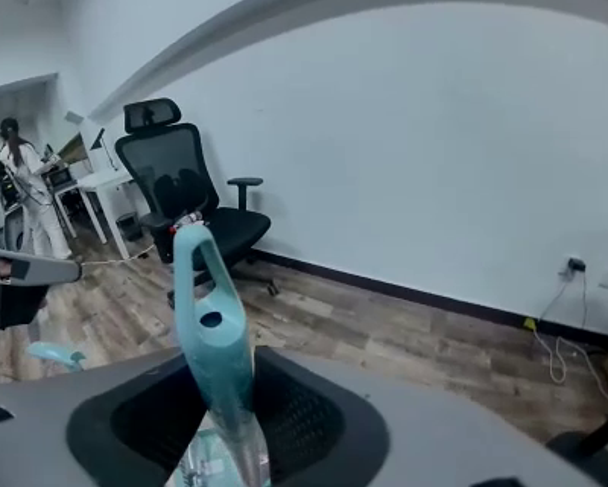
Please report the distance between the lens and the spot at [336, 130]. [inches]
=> 40 inches
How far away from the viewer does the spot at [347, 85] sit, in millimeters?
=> 890 millimeters
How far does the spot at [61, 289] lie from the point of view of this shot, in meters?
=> 1.26 meters
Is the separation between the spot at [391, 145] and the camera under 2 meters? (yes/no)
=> yes
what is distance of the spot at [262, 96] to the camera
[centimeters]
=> 105 centimeters
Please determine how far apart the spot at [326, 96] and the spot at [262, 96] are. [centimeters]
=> 34 centimeters
